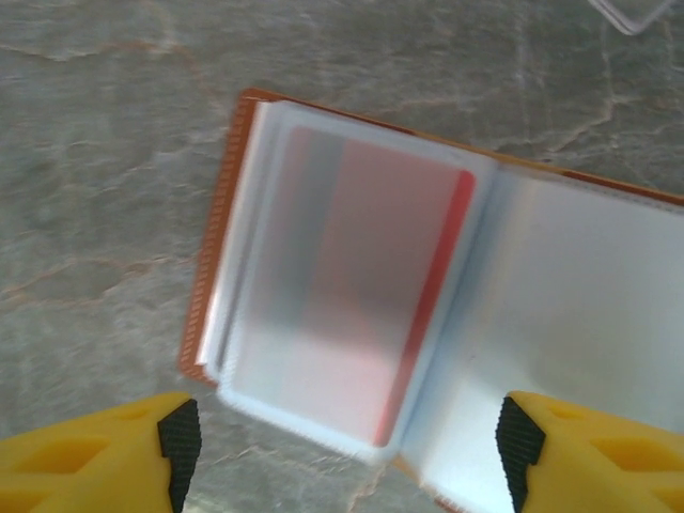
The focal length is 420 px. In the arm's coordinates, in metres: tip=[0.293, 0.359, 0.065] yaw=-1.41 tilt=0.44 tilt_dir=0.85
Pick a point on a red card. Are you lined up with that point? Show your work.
Red card: pixel (374, 310)
Spot straight below the gripper: (378, 360)
Offset right in the image ≈ -0.002 m
Offset up in the image ≈ 0.014 m
Image right, in the arm's axes = (cos(yaw), sin(yaw)) = (cos(-1.41), sin(-1.41)) = (0.160, -0.987)
Image up, in the arm's axes = (-sin(yaw), cos(yaw)) = (0.987, 0.160)
Move = offset right × image right + offset up × image up = -0.002 × (0.160, -0.987) + 0.014 × (0.987, 0.160) = (0.013, 0.004) m
Goal = tip + move = (0.293, 0.359) + (0.013, 0.004) = (0.306, 0.363) m
Length of the move = √(0.013² + 0.004²) = 0.014 m
Lined up (within 0.02 m)? 0.014 < 0.02, so yes
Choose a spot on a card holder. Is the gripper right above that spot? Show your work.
Card holder: pixel (241, 214)
Spot straight below the gripper: (378, 360)
Offset right in the image ≈ -0.049 m
Offset up in the image ≈ 0.042 m
Image right, in the arm's axes = (cos(yaw), sin(yaw)) = (cos(-1.41), sin(-1.41)) = (0.160, -0.987)
Image up, in the arm's axes = (-sin(yaw), cos(yaw)) = (0.987, 0.160)
Move = offset right × image right + offset up × image up = -0.049 × (0.160, -0.987) + 0.042 × (0.987, 0.160) = (0.034, 0.055) m
Goal = tip + move = (0.293, 0.359) + (0.034, 0.055) = (0.327, 0.414) m
Length of the move = √(0.034² + 0.055²) = 0.065 m
Lined up (within 0.02 m)? 0.065 ≥ 0.02, so no
